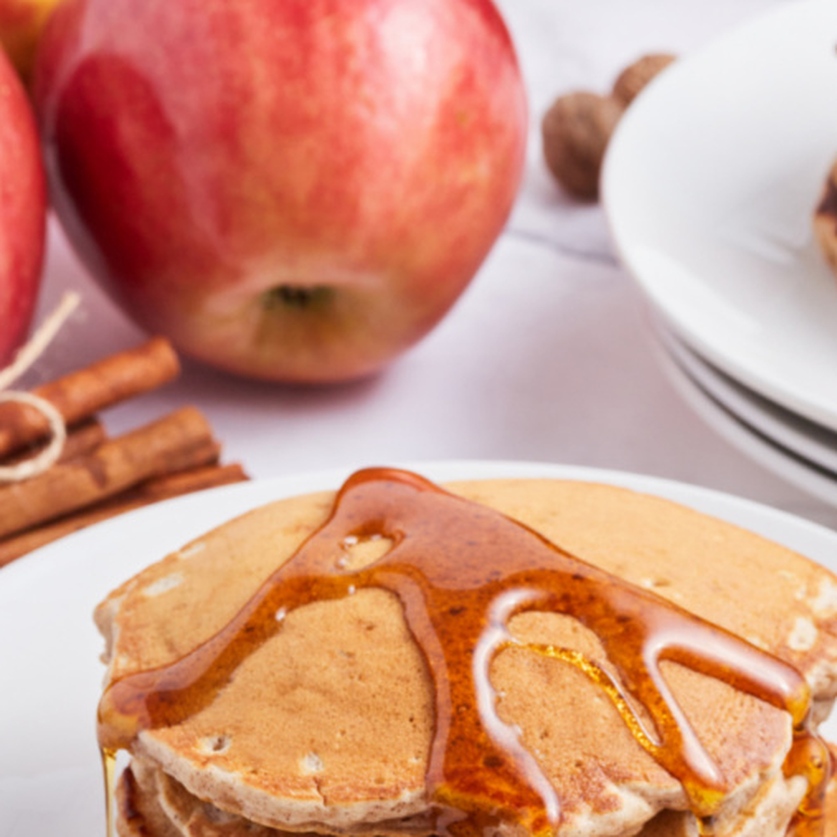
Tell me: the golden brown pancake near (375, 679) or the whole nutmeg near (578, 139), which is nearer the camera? The golden brown pancake.
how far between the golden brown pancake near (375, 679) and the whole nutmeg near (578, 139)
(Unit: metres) 0.295 m.
